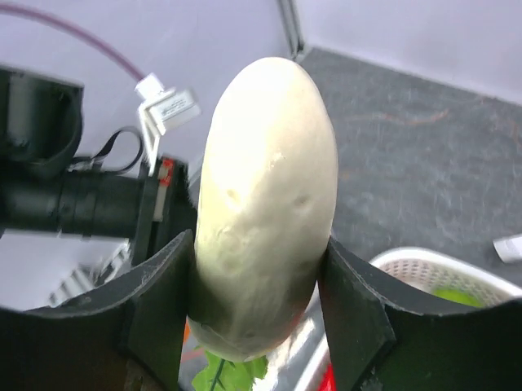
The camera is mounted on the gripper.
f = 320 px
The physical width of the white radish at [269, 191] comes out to 2 inches.
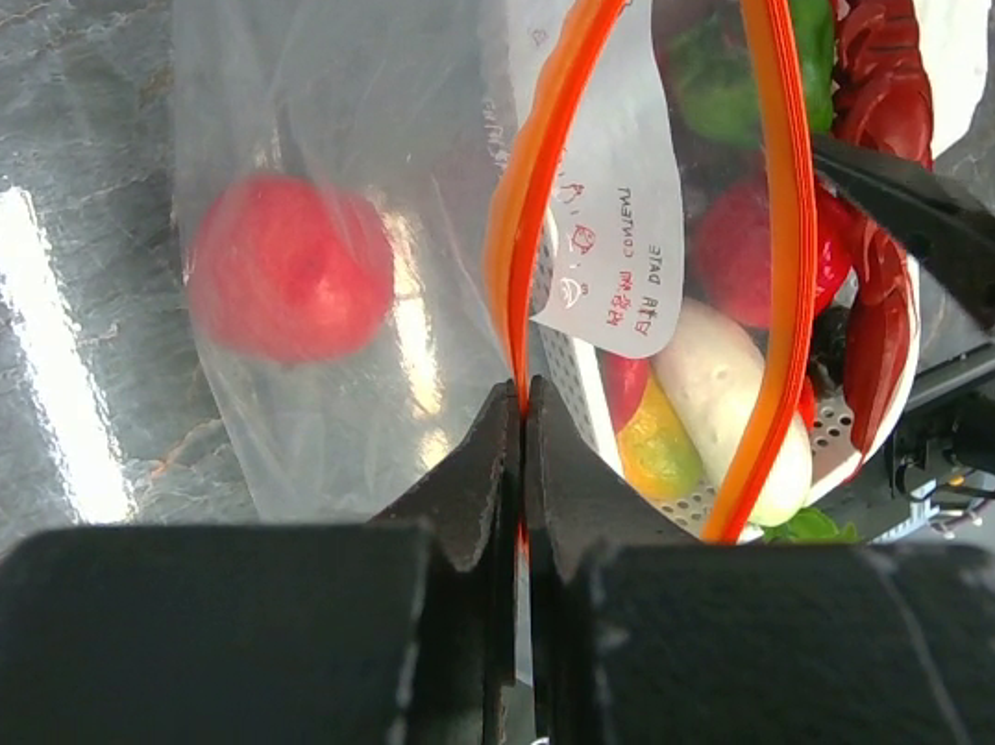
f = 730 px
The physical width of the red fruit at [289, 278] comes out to 3 inches.
